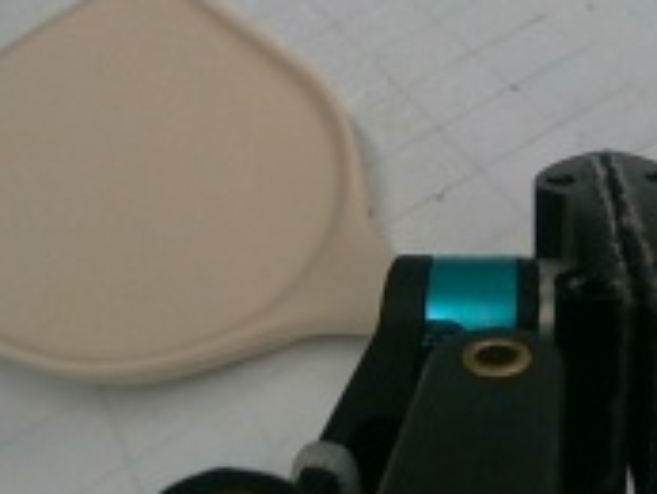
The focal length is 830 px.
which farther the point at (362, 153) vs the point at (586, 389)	point at (362, 153)
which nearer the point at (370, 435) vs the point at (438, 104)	point at (370, 435)
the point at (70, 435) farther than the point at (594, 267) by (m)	0.10
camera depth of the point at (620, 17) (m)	0.22
